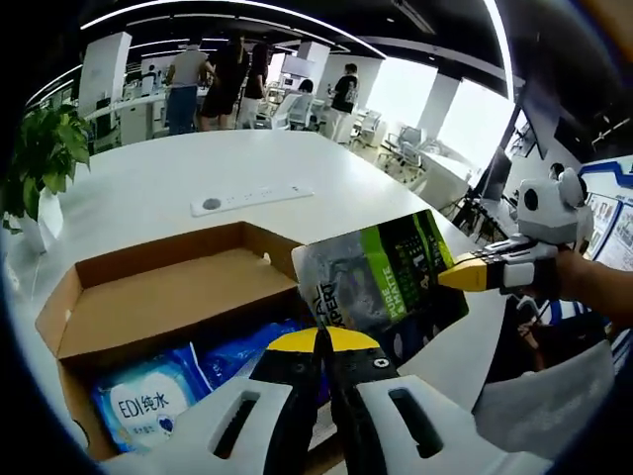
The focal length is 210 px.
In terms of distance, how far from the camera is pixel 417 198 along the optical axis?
0.726m

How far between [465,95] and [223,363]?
5466mm

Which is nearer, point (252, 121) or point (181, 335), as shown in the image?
point (181, 335)

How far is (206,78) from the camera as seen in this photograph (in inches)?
63.63

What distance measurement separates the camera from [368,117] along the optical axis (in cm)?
408.0

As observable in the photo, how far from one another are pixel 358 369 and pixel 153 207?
0.465 meters

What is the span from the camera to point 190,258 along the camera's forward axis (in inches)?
9.99

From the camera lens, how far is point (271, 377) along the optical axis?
0.193 ft

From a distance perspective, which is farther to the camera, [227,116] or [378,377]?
[227,116]

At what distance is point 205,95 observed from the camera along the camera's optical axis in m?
1.828

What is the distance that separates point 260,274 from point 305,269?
10.5 centimetres

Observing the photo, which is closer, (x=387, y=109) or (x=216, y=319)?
(x=216, y=319)

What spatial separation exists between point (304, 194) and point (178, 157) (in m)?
0.428

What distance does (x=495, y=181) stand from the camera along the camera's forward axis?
2.027 ft

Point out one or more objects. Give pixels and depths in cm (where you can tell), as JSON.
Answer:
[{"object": "white power strip", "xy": [253, 197], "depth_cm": 44.3}, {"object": "potted plant", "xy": [45, 163]}, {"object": "blue pack", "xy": [243, 351], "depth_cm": 16.0}, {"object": "grey-and-green pouch", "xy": [381, 281], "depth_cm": 15.0}, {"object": "open cardboard shoe box", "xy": [149, 297], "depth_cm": 15.9}, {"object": "white table", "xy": [178, 173], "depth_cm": 44.0}]

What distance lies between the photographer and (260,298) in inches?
6.86

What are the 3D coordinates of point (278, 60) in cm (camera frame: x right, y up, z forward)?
(-87.0, 332.2, 286.6)

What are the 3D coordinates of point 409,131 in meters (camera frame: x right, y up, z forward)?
(1.796, 2.193, 3.730)
